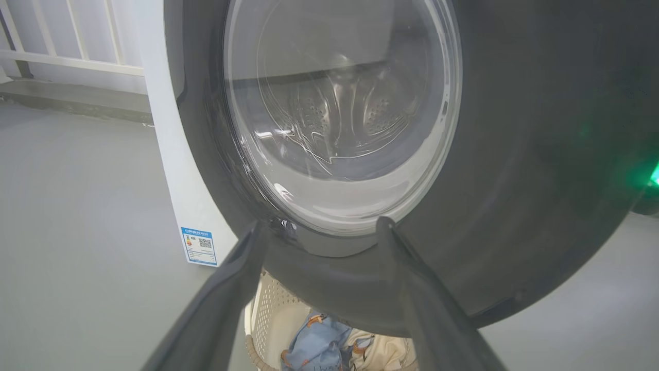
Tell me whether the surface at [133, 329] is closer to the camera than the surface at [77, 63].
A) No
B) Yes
B
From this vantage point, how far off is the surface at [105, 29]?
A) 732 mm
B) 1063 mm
B
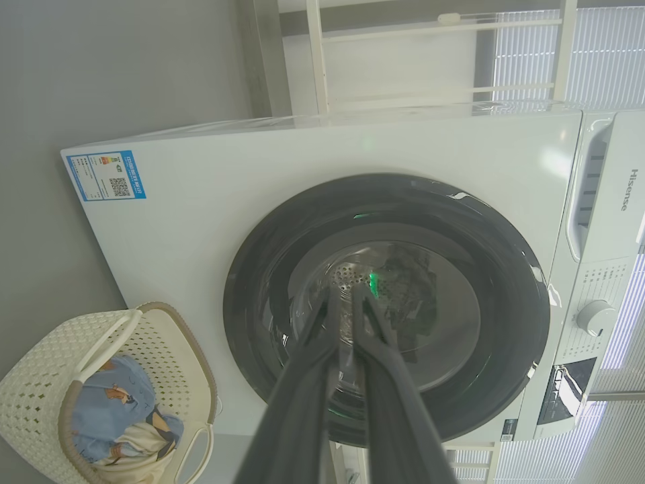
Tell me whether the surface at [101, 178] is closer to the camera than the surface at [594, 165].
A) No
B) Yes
A
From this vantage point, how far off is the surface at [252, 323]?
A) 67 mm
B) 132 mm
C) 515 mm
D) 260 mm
C
